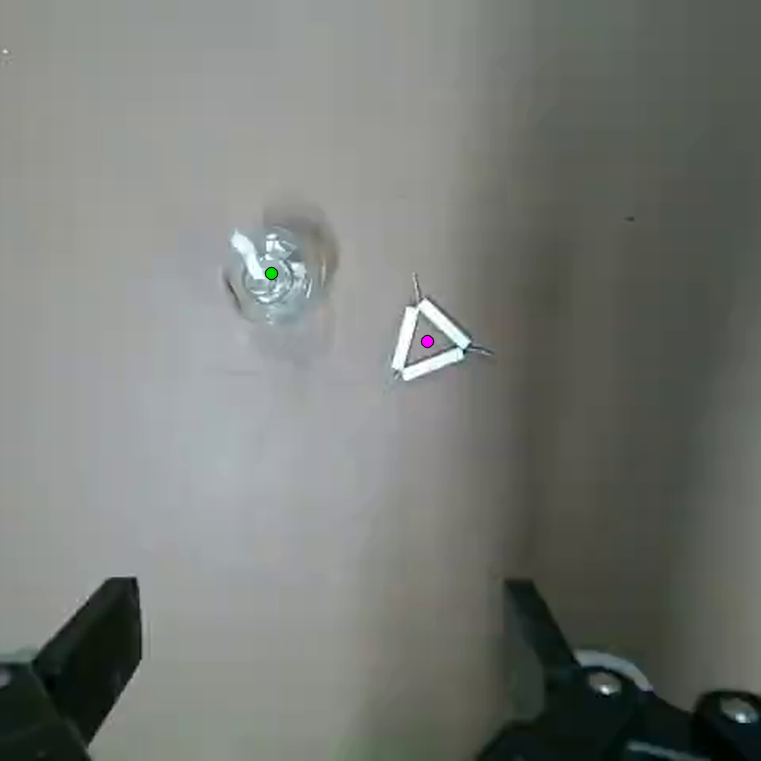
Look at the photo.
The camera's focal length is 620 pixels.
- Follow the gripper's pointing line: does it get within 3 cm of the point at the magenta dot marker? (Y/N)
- N
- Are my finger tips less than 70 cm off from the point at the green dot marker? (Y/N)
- Y
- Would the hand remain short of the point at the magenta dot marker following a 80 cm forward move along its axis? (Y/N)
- N
